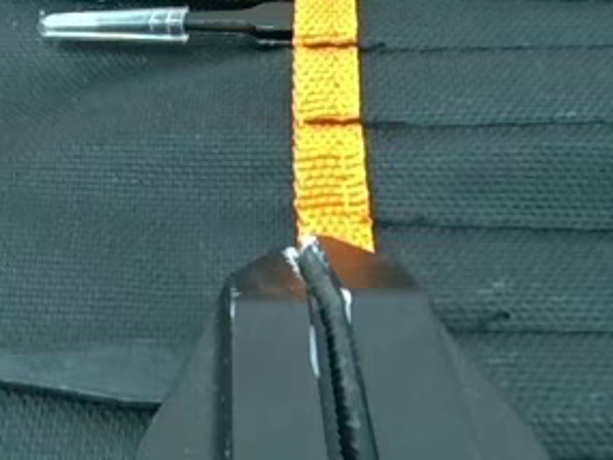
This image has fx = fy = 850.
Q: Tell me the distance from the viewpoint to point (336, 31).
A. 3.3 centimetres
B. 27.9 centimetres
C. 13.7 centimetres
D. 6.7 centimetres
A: C
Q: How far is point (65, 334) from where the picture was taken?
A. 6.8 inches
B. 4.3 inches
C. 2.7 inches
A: B
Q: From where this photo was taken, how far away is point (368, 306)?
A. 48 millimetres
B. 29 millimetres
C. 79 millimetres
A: C
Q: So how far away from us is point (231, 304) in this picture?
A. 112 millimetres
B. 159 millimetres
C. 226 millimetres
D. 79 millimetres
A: D
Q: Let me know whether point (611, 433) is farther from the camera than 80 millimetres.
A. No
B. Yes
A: B
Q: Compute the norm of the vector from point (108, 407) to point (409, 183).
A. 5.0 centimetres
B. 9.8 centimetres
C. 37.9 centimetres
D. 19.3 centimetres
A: A
